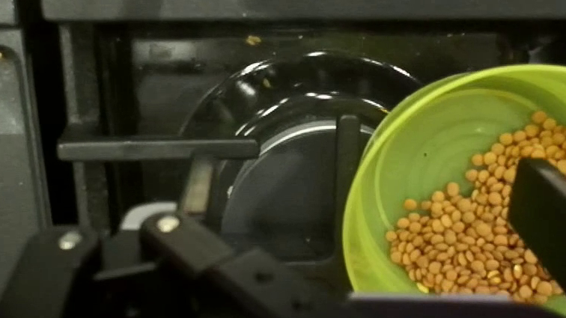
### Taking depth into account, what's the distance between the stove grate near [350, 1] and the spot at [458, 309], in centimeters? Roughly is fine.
14 centimeters

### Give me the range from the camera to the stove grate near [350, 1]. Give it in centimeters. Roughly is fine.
21 centimeters

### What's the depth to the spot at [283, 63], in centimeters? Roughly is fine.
28 centimeters

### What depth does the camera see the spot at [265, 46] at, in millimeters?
282 millimeters

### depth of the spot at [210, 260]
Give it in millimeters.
98 millimeters

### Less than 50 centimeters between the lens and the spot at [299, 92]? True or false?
True

